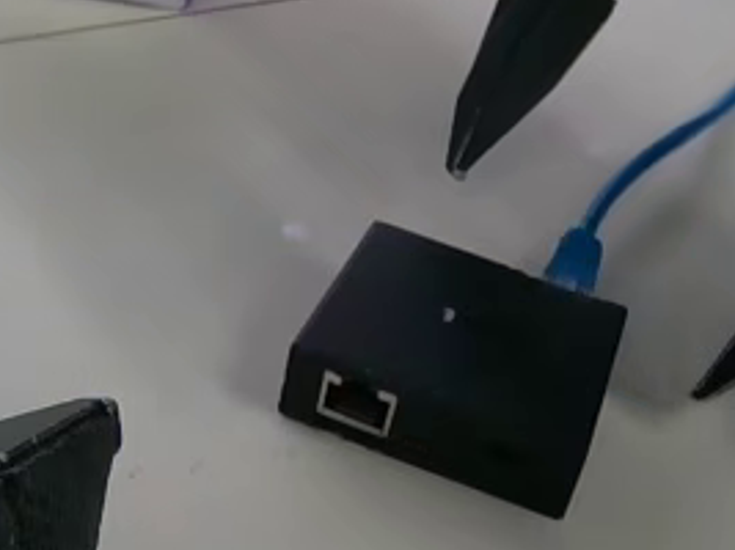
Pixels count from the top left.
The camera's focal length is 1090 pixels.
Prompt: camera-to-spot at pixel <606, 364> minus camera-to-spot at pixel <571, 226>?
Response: -3.9cm.

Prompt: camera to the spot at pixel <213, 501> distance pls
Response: 17.7cm.

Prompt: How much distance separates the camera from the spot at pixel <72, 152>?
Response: 24.2cm.

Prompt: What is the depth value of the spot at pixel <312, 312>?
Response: 20.0cm.

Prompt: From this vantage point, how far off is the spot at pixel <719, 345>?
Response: 22.5cm.

